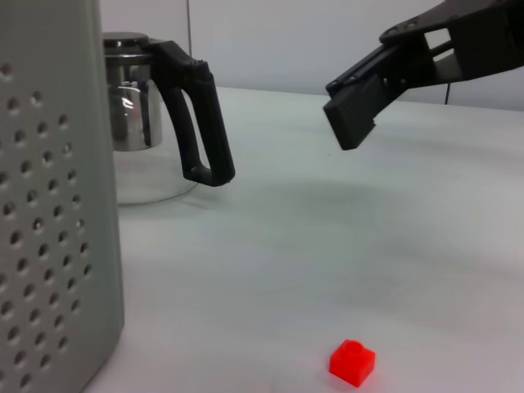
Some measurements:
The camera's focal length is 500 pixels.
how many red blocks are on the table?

just one

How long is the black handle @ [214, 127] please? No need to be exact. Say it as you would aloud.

Eleven centimetres

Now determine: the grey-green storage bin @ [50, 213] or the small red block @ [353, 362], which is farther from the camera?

The small red block

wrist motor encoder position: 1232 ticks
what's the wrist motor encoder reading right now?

1232 ticks

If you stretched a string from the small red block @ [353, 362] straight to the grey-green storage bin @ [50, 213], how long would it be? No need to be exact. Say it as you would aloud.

Fourteen centimetres

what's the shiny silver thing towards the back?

a metal pot

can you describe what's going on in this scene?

a white tabletop has a small red block near the front and a shiny metal pot with a black handle further back. a grey surface full of round holes fills the left side, and a black gripper part reaches in from the upper right.

